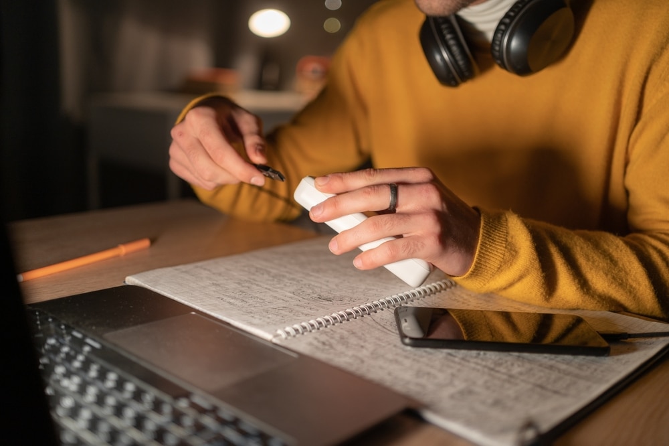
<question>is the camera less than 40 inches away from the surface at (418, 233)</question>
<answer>yes</answer>
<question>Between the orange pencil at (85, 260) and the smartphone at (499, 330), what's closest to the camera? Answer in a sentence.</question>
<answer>For the orange pencil at (85, 260) versus the smartphone at (499, 330), closer to the camera is the smartphone.</answer>
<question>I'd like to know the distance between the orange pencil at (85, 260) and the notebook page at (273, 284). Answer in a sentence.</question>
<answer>The distance separating the orange pencil at (85, 260) and the notebook page at (273, 284) is roughly 6.8 inches.</answer>
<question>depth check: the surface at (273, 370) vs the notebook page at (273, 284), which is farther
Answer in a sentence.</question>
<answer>Between the surface at (273, 370) and the notebook page at (273, 284), the greater distance from the camera belongs to the notebook page at (273, 284).</answer>
